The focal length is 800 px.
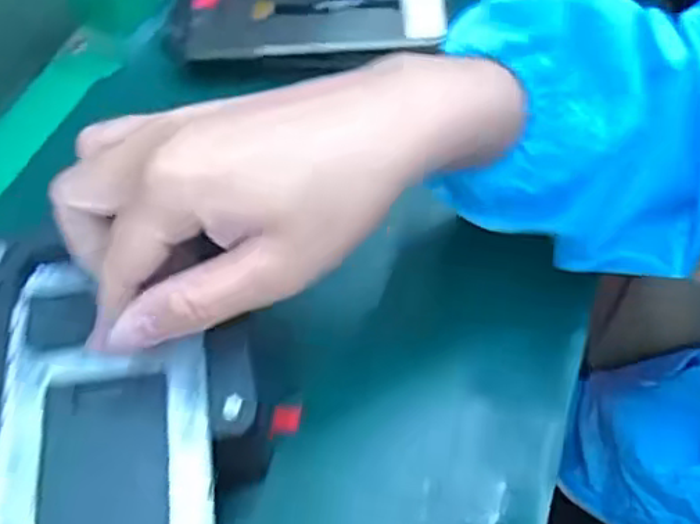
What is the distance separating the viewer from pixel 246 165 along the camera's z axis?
273 millimetres

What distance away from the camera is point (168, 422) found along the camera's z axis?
12.32 inches

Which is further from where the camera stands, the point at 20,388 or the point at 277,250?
the point at 20,388

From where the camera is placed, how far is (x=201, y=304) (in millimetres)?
281

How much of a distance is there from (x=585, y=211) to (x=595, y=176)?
0.020m

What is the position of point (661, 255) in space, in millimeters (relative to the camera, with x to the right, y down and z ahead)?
(145, -4, 376)

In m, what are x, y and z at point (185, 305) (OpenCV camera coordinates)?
(-0.057, 0.014, 0.281)

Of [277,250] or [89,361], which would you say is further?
[89,361]

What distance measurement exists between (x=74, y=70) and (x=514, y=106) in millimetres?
308

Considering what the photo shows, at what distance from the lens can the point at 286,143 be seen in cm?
28.0

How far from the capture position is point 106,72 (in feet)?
1.566

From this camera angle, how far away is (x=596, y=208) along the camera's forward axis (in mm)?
331

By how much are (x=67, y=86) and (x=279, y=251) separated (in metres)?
0.273

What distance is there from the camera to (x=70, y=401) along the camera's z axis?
31.2cm

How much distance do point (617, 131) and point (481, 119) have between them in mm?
51

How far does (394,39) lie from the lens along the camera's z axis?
46.2 cm

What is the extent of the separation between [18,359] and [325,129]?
0.492 feet

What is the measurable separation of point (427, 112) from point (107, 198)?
122 mm

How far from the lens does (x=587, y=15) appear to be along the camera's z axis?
0.987 ft

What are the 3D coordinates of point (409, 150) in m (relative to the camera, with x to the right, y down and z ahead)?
(0.022, -0.041, 0.289)
